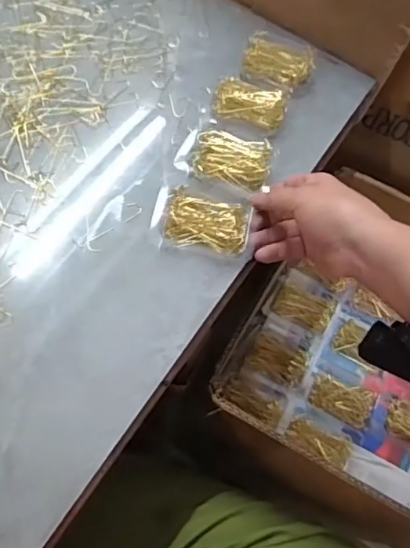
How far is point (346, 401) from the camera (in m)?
0.60
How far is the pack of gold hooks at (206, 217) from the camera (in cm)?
44.7
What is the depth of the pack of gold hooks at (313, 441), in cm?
58.3
